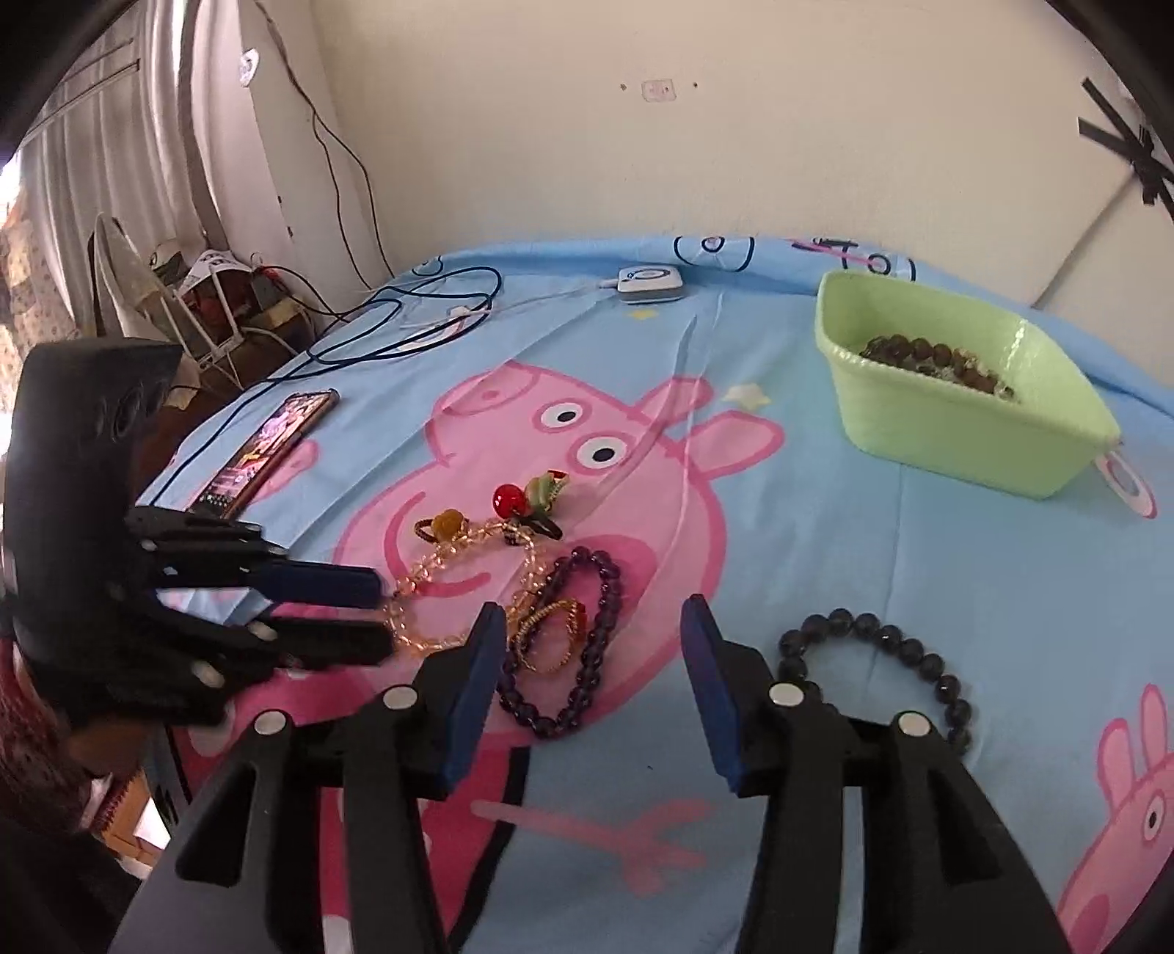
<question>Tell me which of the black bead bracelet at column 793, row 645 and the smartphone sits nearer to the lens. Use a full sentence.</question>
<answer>In this photo, of the black bead bracelet at column 793, row 645 and the smartphone, the one closer to the camera is the black bead bracelet.</answer>
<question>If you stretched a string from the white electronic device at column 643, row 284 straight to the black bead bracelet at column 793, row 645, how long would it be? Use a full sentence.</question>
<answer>The distance of the white electronic device at column 643, row 284 from the black bead bracelet at column 793, row 645 is about 348 mm.</answer>
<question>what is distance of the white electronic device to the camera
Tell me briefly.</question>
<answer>The depth of the white electronic device is 376 mm.</answer>
